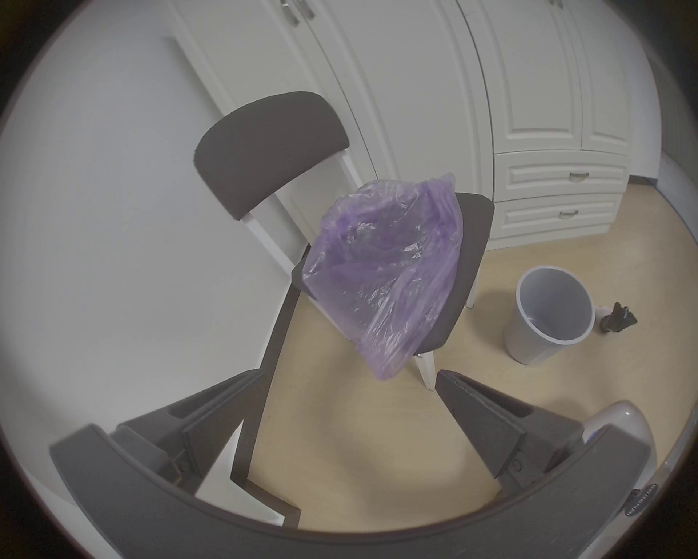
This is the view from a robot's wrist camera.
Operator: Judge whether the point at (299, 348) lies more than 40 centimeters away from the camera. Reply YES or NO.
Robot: YES
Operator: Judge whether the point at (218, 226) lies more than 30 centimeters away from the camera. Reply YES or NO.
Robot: YES
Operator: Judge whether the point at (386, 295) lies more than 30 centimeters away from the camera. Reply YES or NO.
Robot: NO
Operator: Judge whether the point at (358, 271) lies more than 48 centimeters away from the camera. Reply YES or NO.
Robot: NO
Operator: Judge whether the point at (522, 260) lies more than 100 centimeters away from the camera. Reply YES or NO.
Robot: NO
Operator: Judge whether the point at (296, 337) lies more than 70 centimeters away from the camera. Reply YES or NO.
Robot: YES
